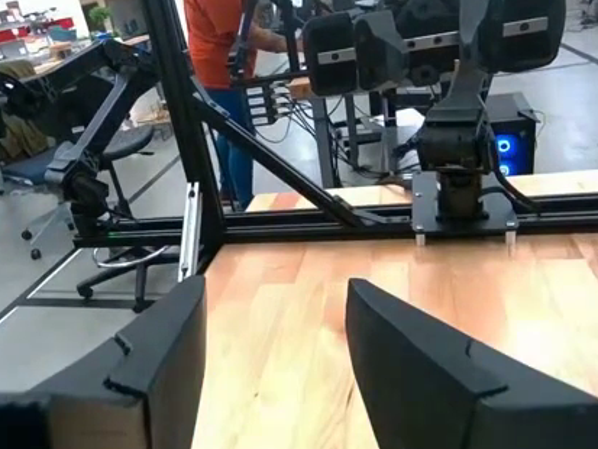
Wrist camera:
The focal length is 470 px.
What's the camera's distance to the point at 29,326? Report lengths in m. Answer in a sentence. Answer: The camera sees the point at 29,326 at a depth of 2.05 m.
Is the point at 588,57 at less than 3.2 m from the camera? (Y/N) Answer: N
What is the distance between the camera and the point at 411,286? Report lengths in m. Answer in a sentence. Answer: Judging by eye, the point at 411,286 is 0.57 m from the camera.
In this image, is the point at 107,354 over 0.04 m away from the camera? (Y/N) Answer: Y
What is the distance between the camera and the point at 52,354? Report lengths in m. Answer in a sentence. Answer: Judging by eye, the point at 52,354 is 1.85 m from the camera.
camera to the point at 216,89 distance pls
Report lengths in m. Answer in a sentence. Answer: Seen from the camera, the point at 216,89 lies at a depth of 1.85 m.
